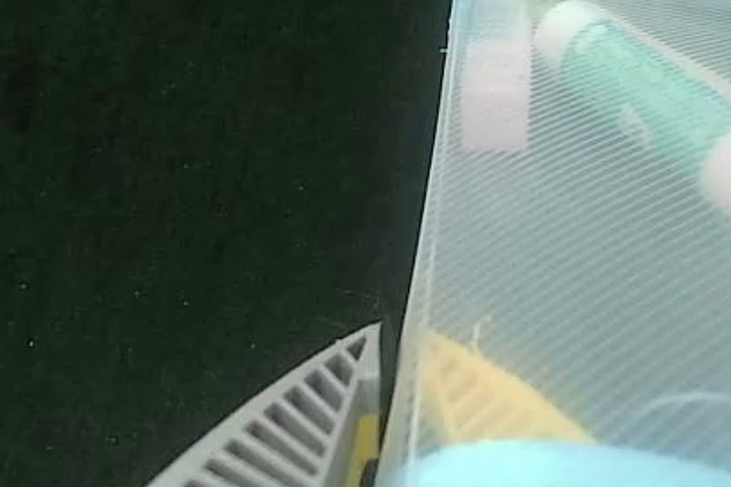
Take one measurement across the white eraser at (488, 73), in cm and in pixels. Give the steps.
Real size ≈ 2.3 cm
Edges: (461, 73), (529, 73)
Size in pixels = 529 - 461 = 68 px
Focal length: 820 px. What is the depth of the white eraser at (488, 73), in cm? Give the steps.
Depth = focal length * real size / size in pixels = 820 * 2.3 / 68 = 27.7 cm
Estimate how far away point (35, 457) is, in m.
0.254
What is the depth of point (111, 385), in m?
0.260
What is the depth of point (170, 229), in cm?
27.1
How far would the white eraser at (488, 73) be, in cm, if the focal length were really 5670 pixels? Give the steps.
Depth = focal length * real size / size in pixels = 5670 * 2.3 / 68 = 191.8 cm
